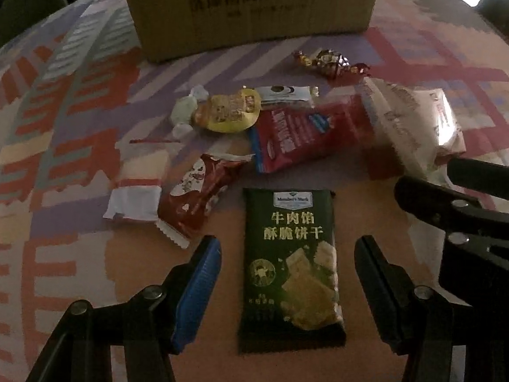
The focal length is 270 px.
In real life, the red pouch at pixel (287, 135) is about 7.2 cm long.
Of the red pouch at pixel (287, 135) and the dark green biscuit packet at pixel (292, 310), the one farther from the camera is the red pouch.
